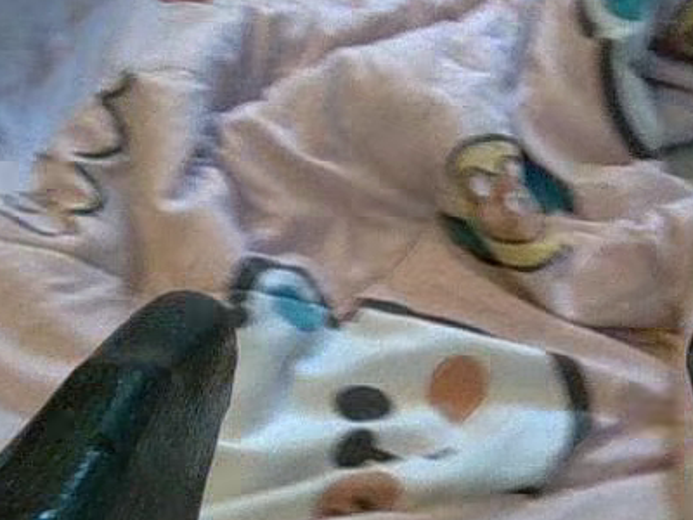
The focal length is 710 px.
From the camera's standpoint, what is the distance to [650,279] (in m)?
0.30

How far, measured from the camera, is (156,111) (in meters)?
0.34

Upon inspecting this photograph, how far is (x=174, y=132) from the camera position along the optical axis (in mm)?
331

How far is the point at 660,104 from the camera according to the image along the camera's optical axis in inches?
15.27

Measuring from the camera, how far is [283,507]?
0.25 meters

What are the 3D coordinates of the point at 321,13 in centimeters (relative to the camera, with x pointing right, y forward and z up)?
(-1.3, 40.6, 13.8)

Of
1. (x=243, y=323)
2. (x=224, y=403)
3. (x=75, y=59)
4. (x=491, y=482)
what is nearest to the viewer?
(x=224, y=403)

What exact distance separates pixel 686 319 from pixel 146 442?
26.5 cm

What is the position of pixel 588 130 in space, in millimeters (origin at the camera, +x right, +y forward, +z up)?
(123, 352, 66)

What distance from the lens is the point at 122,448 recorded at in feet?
0.21

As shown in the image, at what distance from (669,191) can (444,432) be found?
164 mm

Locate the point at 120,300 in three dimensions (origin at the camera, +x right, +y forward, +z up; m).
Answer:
(-0.095, 0.308, -0.018)

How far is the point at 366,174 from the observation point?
34.9 cm

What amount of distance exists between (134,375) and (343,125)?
0.939 feet

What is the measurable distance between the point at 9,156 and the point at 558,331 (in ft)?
1.02

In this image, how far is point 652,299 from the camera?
29.6cm

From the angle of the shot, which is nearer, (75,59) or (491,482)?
(491,482)

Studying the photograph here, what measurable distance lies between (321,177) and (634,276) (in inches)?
6.06

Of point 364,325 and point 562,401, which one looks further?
point 364,325

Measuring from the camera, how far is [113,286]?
0.31m

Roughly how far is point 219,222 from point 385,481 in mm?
133

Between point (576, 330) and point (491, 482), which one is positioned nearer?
point (491, 482)

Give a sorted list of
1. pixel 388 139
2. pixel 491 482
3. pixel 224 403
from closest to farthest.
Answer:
1. pixel 224 403
2. pixel 491 482
3. pixel 388 139
